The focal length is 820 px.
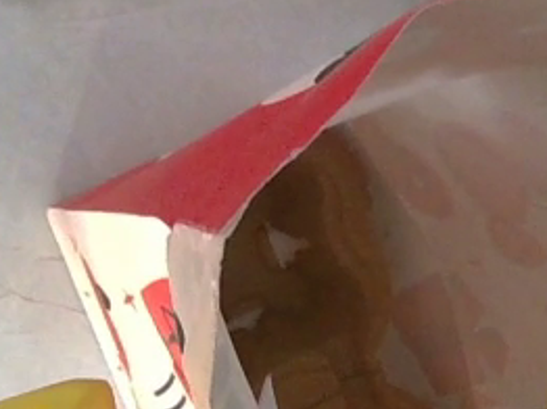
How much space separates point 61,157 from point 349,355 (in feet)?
0.463

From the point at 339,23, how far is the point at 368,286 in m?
0.124

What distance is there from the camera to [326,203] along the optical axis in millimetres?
325

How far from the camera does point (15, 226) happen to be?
1.095ft

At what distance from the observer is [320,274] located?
13.52 inches

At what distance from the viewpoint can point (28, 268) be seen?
13.21 inches

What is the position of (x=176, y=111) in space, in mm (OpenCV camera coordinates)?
(-41, -40, 352)

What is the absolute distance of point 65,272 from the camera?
0.339 m

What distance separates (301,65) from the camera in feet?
1.209

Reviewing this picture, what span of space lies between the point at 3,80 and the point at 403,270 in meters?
0.177

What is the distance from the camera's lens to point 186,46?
353 millimetres

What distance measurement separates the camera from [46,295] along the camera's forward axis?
13.30 inches

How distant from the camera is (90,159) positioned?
0.342 meters

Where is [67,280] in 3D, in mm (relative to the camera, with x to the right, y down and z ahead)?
(-82, 30, 340)

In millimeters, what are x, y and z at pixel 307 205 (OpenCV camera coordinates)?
(14, 0, 333)

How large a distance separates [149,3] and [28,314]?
0.136 meters

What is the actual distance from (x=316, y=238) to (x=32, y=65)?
0.135 metres

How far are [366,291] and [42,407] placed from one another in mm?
252
